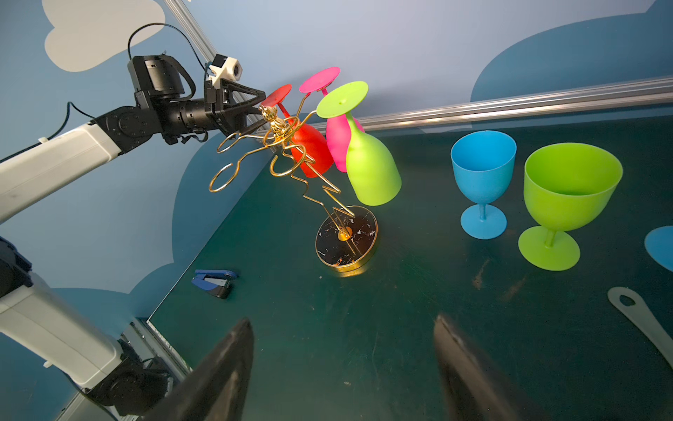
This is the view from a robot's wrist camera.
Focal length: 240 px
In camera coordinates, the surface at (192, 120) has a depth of 431mm.
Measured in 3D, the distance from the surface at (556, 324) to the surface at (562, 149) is 218mm.
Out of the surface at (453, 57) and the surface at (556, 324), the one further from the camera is the surface at (453, 57).
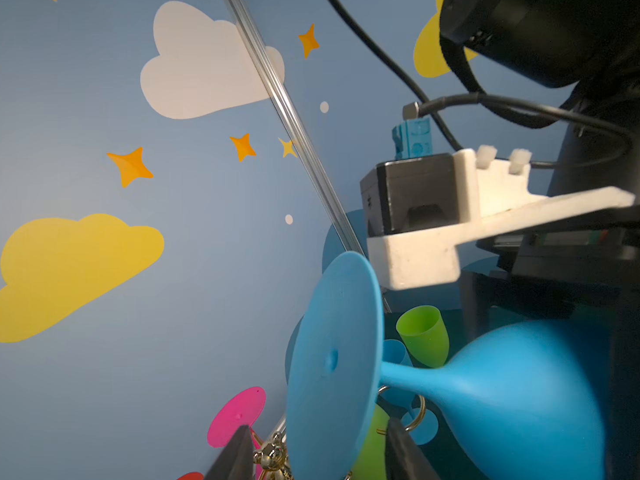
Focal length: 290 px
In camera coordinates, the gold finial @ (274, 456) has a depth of 218mm.
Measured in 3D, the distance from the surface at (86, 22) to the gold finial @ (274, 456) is 680mm.
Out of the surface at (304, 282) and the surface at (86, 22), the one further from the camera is the surface at (304, 282).
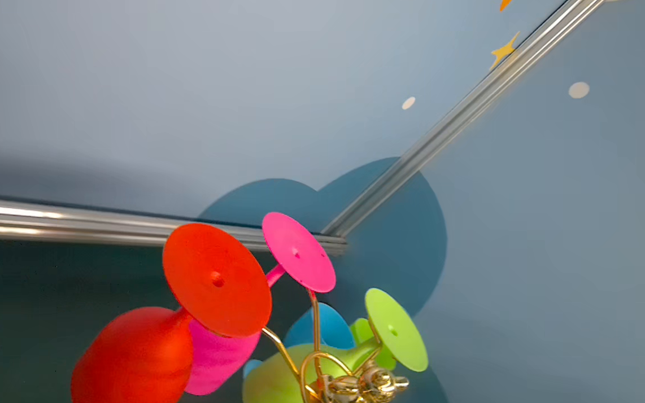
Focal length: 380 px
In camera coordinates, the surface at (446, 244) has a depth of 866mm.
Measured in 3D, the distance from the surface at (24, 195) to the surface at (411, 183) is 749mm.
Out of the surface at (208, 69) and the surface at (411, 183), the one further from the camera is the surface at (411, 183).
